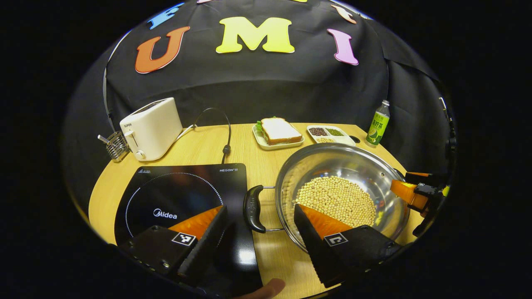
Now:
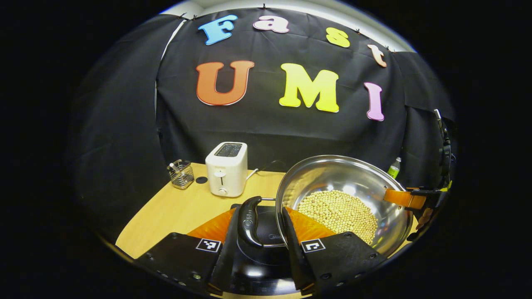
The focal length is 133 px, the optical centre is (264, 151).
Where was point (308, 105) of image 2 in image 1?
[252, 48]
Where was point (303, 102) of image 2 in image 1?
[246, 46]
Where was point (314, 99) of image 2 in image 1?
[260, 42]
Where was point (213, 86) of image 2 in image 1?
[149, 56]
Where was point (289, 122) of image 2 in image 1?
[229, 69]
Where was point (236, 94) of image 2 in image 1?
[169, 56]
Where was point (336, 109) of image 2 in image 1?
[290, 50]
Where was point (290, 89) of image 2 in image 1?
[229, 37]
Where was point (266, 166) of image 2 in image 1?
[210, 125]
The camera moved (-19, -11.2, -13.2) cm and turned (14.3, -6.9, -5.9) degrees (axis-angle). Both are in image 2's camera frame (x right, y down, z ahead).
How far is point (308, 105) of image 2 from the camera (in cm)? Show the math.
In image 1: (252, 48)
Lens distortion: too large to triangulate
Depth ≈ 65.3 cm
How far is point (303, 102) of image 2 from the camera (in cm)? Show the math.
In image 1: (246, 46)
Lens distortion: too large to triangulate
Depth ≈ 64.8 cm
